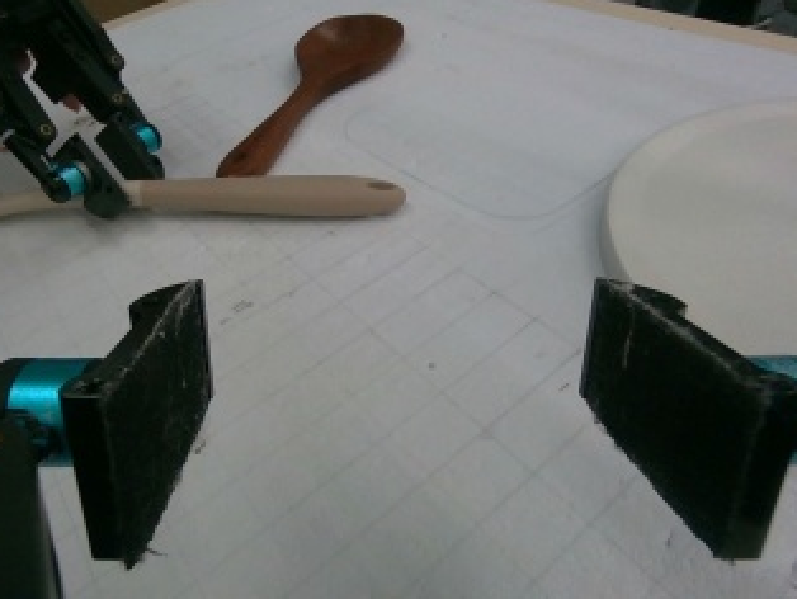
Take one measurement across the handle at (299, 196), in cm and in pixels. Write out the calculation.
Physical span ≈ 13.7 cm
Endpoints: (130, 196), (404, 196)
Apparent span = 404 - 130 = 274 px
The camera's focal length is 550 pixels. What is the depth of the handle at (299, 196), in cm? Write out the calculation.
Depth = focal length × physical span / apparent span = 550 × 13.7 / 274 = 27.5 cm
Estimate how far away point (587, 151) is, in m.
0.276
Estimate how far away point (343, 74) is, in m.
0.353
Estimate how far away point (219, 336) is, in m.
0.221
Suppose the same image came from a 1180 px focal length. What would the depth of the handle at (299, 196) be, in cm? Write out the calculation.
Depth = focal length × physical span / apparent span = 1180 × 13.7 / 274 = 59.0 cm
